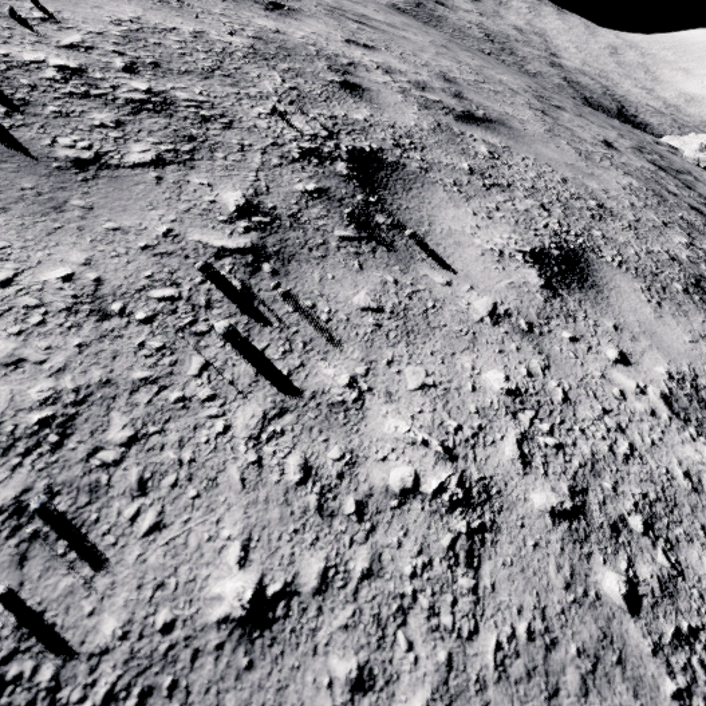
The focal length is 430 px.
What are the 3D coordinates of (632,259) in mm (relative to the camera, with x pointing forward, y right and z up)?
(2492, 1596, 545)

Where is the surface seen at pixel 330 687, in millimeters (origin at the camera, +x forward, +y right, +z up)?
(651, -35, -488)

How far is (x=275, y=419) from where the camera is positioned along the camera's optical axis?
93 cm

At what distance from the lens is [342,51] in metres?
3.92

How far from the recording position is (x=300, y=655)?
2.18 feet

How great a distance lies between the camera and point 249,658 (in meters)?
0.64

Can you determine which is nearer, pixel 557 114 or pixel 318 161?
pixel 318 161

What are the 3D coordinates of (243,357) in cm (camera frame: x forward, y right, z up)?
(101, -26, -1)

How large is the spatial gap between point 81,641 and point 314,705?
1.09ft

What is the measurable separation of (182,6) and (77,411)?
11.6 ft

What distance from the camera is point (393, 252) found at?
1601 millimetres

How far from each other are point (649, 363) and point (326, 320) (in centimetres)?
130

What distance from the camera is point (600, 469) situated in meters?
1.18

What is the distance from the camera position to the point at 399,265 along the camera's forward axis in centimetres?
155

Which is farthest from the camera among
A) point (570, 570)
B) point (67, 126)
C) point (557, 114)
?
point (557, 114)

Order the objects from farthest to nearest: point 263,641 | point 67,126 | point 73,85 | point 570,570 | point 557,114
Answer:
1. point 557,114
2. point 73,85
3. point 67,126
4. point 570,570
5. point 263,641

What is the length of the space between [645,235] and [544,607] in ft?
9.75

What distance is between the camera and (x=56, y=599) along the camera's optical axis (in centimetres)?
60

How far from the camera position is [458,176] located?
2.48 m

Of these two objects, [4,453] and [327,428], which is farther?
[327,428]

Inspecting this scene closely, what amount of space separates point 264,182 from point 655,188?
16.4ft

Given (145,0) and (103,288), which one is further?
(145,0)

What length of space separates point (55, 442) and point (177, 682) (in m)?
0.43
